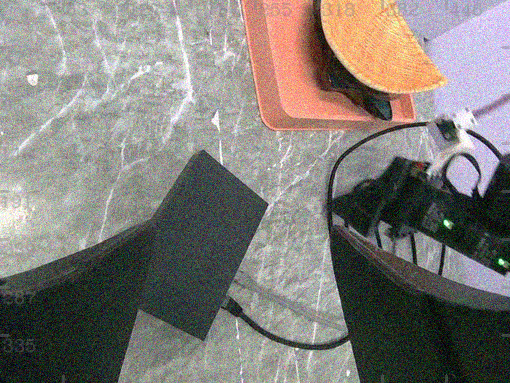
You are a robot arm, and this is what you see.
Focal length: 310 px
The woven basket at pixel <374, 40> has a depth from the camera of 48.5 centimetres.
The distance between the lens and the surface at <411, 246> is 57.5 centimetres.
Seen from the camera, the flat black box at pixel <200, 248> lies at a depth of 30.3 centimetres.
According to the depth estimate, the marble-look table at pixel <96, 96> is 29.0 centimetres from the camera.
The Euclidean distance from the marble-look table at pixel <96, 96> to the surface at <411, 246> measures 55.7 centimetres.
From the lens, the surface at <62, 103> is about 27.2 centimetres away.
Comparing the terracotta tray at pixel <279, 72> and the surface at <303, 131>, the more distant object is the surface at <303, 131>.
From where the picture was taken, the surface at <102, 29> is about 30.1 centimetres away.
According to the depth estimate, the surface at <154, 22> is 33.5 centimetres from the camera.
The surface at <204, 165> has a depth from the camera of 31.7 centimetres.
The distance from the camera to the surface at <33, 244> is 24.6 centimetres.
